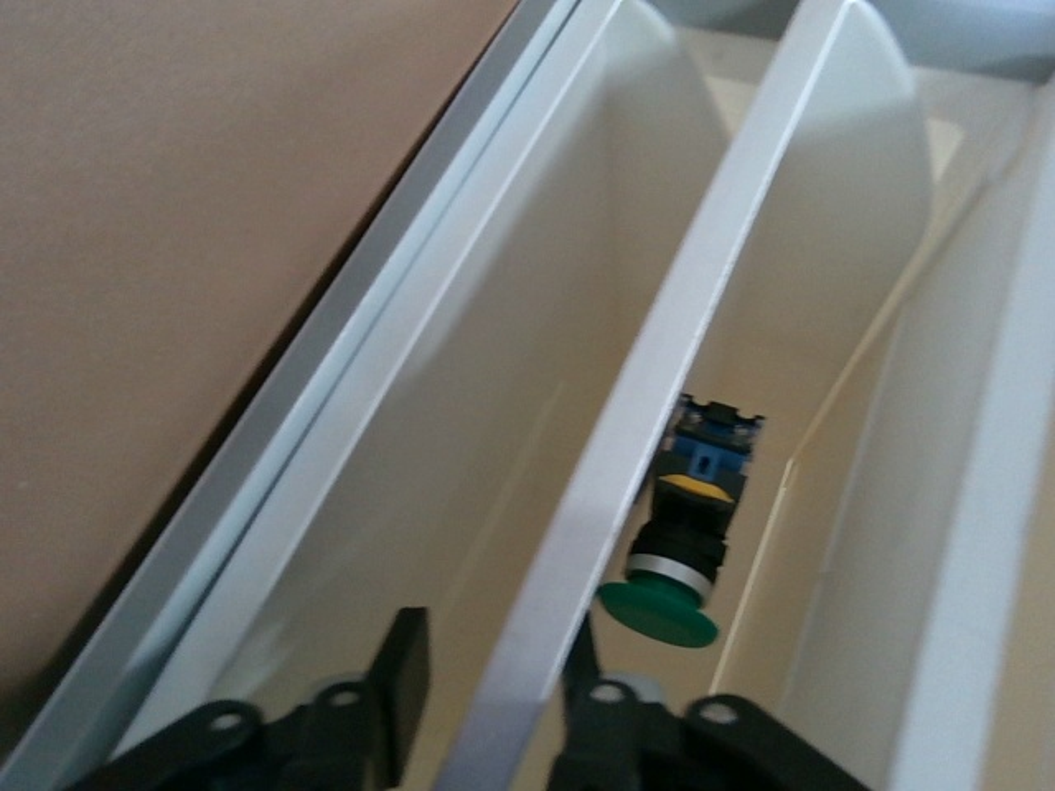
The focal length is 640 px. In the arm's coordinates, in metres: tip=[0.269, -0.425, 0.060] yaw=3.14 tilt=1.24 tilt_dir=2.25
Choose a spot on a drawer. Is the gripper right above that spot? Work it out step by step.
Drawer: at (691, 332)
Going straight down, the gripper lands at: (334, 557)
Offset right in the image ≈ 0.064 m
Offset up in the image ≈ 0.065 m
Image right, in the arm's axes = (cos(yaw), sin(yaw)) = (cos(3.14), sin(3.14)) = (-1.000, 0.002)
Image up, in the arm's axes = (-sin(yaw), cos(yaw)) = (-0.002, -1.000)
Move = offset right × image right + offset up × image up = 0.064 × (-1.000, 0.002) + 0.065 × (-0.002, -1.000) = (-0.064, -0.065) m
Target = tip + move = (0.269, -0.425) + (-0.064, -0.065) = (0.205, -0.490) m
Distance to move = √((-0.064)² + (-0.065)²) = 0.091 m
Lined up (within 0.02 m)? 0.091 ≥ 0.02, so no
